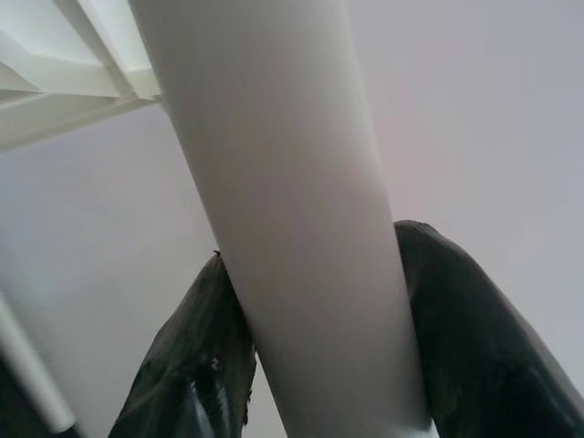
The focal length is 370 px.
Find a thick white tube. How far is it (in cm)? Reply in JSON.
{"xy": [258, 77], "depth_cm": 6.0}
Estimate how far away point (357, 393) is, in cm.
6.8
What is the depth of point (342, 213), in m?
0.064
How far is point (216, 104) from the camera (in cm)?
6.2
